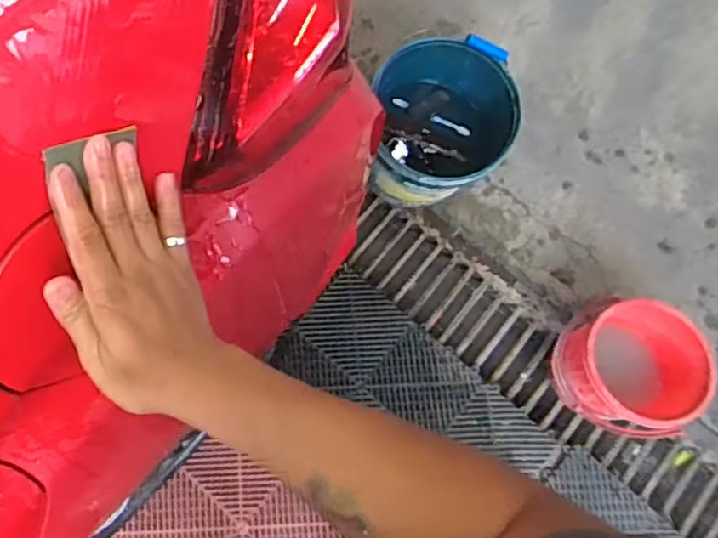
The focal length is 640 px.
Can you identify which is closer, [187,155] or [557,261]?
[187,155]

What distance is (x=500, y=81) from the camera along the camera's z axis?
54.22 inches

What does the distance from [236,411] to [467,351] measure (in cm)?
125.3

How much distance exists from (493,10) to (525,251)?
0.643m

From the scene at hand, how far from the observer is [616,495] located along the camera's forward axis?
1570mm

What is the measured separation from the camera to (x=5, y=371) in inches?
15.75

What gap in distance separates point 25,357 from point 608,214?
1.525 m

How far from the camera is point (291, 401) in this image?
42.6 centimetres

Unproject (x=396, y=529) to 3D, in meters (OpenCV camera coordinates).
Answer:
(0.019, 0.159, 0.408)

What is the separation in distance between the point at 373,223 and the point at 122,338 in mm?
1256

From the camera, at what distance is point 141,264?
0.406m

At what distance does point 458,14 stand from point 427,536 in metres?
1.619

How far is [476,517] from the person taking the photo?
0.410 metres

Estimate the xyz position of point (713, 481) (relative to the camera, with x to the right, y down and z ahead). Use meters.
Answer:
(0.786, 0.487, 1.696)

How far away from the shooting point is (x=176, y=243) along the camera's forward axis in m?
0.441

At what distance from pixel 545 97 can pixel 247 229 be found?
1.369 m

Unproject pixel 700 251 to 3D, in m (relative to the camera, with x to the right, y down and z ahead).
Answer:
(0.792, -0.048, 1.747)

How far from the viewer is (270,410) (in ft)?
1.377

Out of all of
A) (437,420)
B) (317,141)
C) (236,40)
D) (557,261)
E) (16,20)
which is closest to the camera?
(16,20)

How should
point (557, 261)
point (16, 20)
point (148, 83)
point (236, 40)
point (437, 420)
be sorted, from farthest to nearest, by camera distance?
point (557, 261) → point (437, 420) → point (236, 40) → point (148, 83) → point (16, 20)

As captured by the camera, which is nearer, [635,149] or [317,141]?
[317,141]

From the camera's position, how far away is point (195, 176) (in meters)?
0.472

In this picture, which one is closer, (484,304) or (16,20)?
(16,20)
